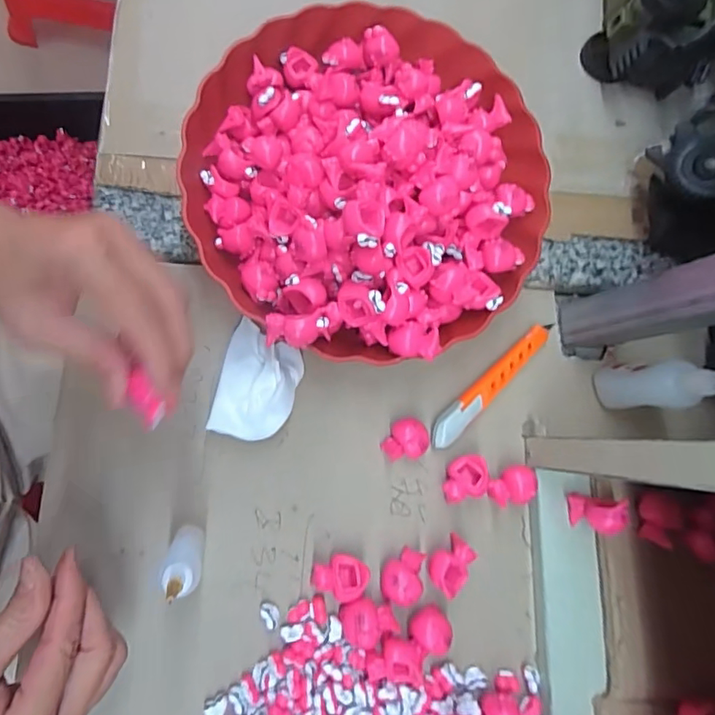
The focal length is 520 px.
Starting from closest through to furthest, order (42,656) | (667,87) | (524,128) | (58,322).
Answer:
(58,322) < (42,656) < (524,128) < (667,87)

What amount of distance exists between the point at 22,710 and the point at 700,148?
0.490 meters

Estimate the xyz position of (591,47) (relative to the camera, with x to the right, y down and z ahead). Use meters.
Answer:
(0.197, -0.267, 0.444)

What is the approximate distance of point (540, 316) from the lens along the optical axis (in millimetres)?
416

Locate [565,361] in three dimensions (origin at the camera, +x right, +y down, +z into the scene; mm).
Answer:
(151, -2, 421)

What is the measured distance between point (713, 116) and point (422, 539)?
34.0 cm

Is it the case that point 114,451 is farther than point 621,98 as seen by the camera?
No

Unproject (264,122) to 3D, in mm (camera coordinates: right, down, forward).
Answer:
(-65, -164, 337)

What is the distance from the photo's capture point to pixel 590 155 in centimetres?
43.2

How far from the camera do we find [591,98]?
44.3 centimetres

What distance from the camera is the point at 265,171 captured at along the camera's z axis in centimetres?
33.9

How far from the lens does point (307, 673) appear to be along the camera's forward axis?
342 millimetres

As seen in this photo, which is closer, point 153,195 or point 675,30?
point 153,195

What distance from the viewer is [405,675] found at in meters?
0.345

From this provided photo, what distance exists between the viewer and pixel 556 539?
15.38 inches

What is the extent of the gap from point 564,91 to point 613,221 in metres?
0.119

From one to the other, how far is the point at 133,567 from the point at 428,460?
0.204 meters

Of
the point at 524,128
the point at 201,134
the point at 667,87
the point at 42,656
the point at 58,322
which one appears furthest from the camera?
the point at 667,87

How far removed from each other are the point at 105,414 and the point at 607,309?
1.119ft

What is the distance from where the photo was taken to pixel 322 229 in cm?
31.2

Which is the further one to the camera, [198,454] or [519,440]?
[519,440]

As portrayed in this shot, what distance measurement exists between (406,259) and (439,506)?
17.0 cm

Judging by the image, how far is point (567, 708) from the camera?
14.75 inches
